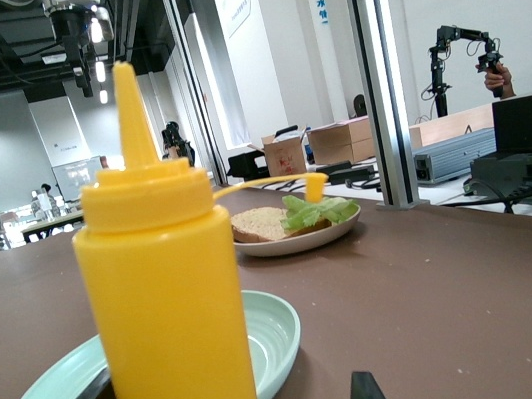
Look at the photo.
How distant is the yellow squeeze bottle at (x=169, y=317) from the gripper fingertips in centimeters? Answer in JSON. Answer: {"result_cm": 8.0}
